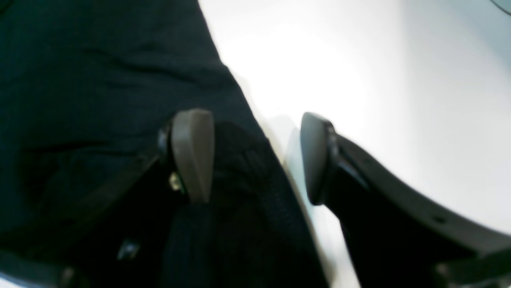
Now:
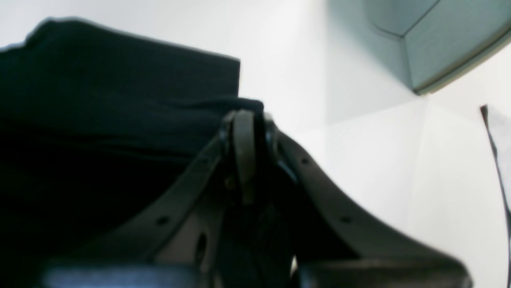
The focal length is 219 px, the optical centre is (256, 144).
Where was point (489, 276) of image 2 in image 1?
out of view
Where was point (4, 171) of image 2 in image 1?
out of view
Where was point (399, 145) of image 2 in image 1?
out of view
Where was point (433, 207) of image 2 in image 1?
out of view
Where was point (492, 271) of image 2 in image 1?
out of view
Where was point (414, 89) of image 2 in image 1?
out of view
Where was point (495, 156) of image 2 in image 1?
out of view
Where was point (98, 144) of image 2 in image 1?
out of view
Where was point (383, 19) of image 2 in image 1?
out of view
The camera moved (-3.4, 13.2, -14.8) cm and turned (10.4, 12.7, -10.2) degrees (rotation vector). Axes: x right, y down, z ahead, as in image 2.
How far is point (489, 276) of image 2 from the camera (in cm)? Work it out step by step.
Same point in image 1: out of view, so can't triangulate
Depth ~ 23.2 cm
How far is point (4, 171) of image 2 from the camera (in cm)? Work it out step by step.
Same point in image 1: out of view, so can't triangulate
Depth ~ 15.5 cm
